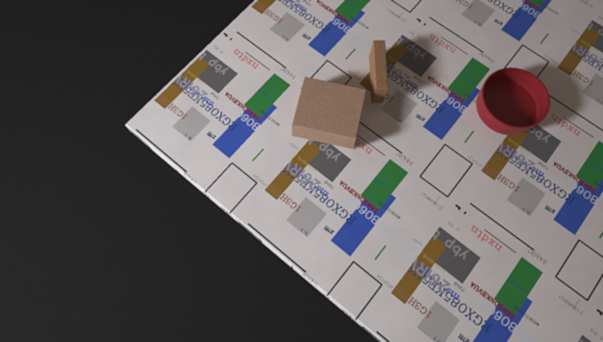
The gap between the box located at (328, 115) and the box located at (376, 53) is 14 mm.
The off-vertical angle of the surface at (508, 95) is 90°.
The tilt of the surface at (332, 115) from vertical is 90°.
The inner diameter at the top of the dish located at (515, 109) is 100 mm.
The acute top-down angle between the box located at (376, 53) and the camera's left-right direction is 90°.
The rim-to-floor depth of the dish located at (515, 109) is 32 mm.
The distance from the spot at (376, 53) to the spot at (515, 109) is 244 mm.
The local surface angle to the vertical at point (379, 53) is 90°.
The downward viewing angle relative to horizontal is 71°.
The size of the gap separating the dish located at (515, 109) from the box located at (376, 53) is 148 mm.
